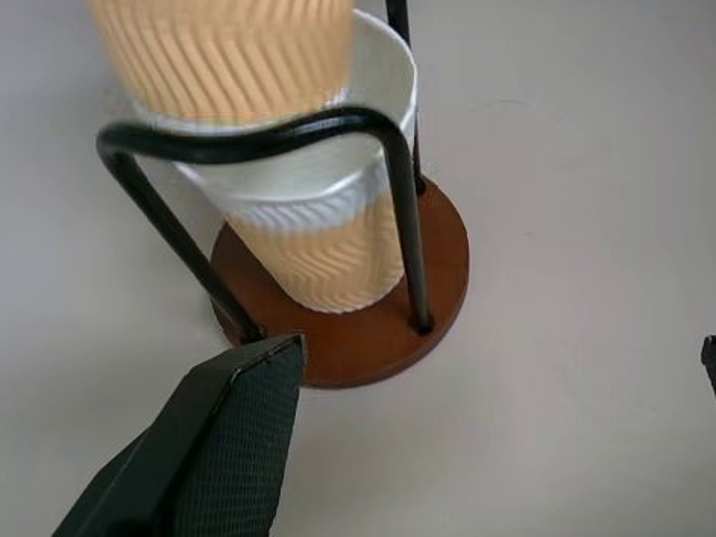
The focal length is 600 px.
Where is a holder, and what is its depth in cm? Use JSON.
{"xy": [358, 348], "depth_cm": 21.2}
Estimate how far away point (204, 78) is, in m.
0.11
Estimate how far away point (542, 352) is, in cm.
22.2
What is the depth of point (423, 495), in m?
0.20
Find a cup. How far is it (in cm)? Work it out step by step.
Location: (228, 34)
Opposite edges: (102, 34), (351, 34)
Size in the image = 351 − 102 = 249 px
Actual size ≈ 4.8 cm
Depth = focal length × actual size / size in the image = 600 × 4.8 / 249 = 11.6 cm
